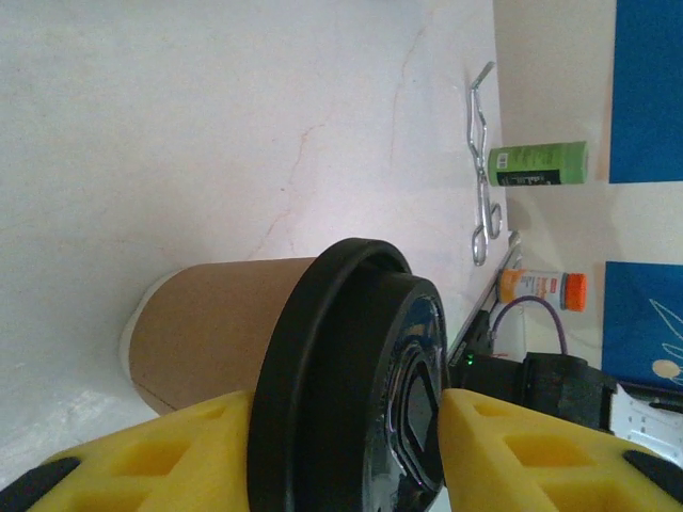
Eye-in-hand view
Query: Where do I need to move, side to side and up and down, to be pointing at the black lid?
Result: 0.1 centimeters right; 1.1 centimeters up
